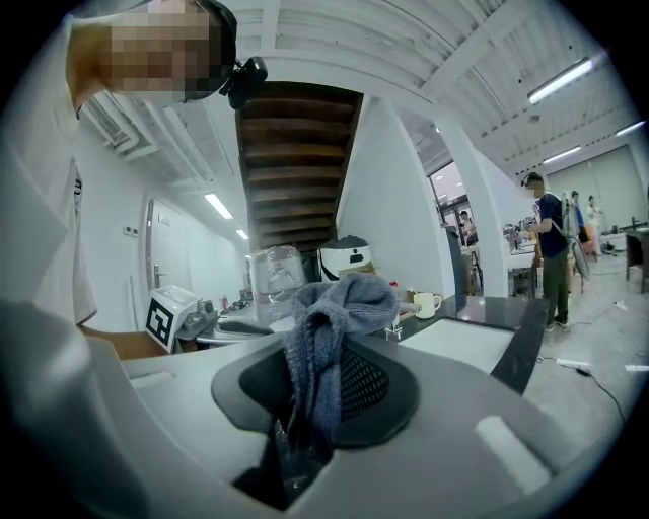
- the point at (415, 287)-to-point at (267, 143) depth gap: 0.23 m
- farther one between the point at (189, 223) and the point at (258, 138): the point at (189, 223)
- distant one of the point at (350, 161), the point at (289, 255): the point at (350, 161)
- range to the point at (297, 224): 2.33 m
- Euclidean distance the point at (267, 143) to the point at (350, 161): 1.03 m
